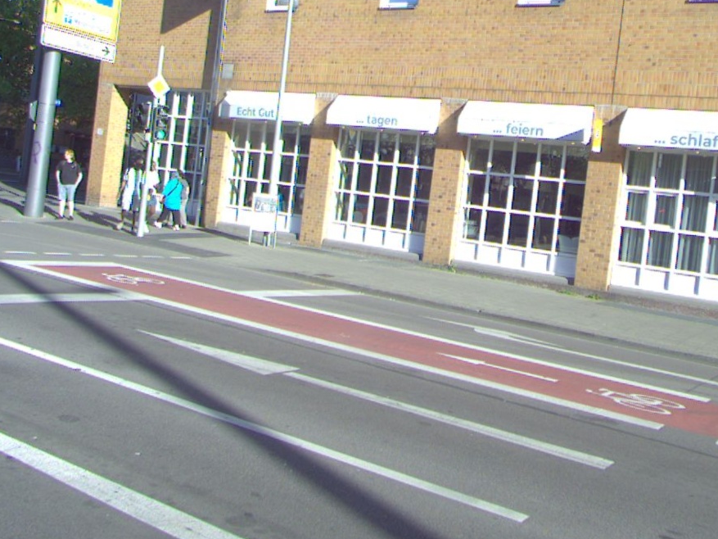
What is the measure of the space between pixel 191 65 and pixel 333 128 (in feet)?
19.2

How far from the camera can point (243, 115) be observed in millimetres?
22394

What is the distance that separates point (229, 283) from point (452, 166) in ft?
24.4

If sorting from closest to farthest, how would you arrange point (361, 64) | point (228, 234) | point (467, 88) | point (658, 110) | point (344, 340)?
point (344, 340) < point (658, 110) < point (467, 88) < point (361, 64) < point (228, 234)

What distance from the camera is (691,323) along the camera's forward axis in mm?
14749

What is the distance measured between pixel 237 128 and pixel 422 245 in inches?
281

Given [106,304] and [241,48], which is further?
[241,48]

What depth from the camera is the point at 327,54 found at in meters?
21.2

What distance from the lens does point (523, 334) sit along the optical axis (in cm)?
1207

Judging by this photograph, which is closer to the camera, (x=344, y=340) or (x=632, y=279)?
(x=344, y=340)

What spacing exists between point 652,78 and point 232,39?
1221 centimetres

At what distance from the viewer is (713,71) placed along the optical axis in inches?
613

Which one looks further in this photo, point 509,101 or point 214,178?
point 214,178

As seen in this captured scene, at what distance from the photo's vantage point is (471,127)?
18339mm

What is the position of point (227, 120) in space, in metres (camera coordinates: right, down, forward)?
(-3.75, -4.11, 23.32)

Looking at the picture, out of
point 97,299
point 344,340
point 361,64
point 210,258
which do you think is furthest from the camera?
point 361,64

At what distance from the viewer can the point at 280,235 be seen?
875 inches

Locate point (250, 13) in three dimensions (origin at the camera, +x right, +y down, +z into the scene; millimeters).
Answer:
(-3058, -7004, 22835)

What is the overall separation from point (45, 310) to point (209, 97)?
16.5m

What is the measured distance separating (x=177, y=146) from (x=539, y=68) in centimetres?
1203

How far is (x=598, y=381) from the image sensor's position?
8841 millimetres

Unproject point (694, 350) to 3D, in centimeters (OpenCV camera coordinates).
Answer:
(498, 116, 1176)

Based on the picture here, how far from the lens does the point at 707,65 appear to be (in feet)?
51.4
